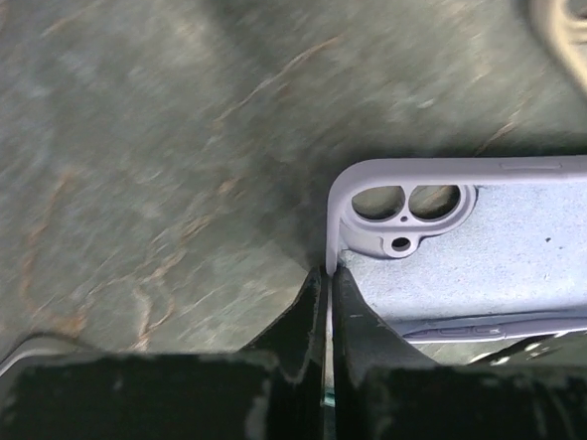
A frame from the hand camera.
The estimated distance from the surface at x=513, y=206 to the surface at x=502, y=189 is 0.9 centimeters.
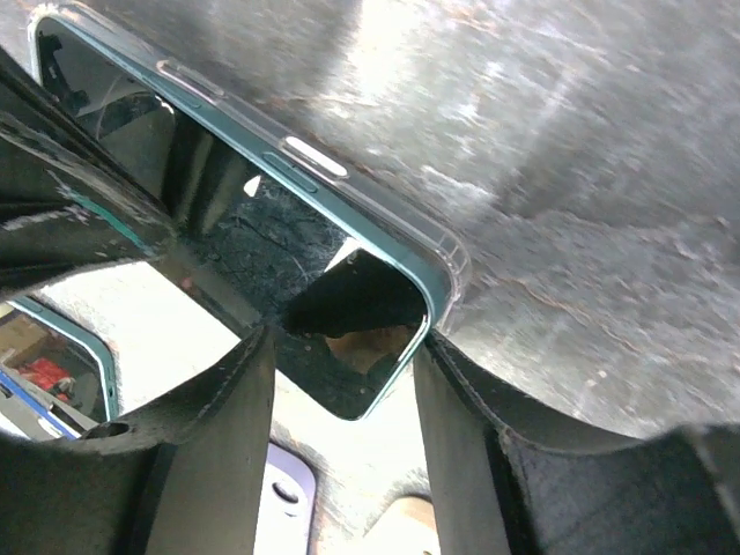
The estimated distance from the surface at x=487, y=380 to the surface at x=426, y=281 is 3.3 centimeters.
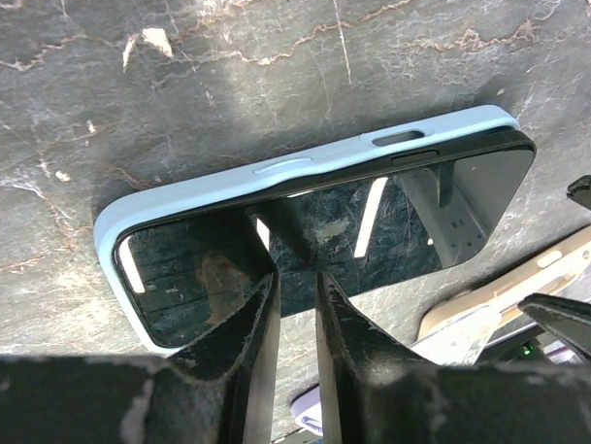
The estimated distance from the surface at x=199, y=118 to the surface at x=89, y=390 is 8.9 centimeters.
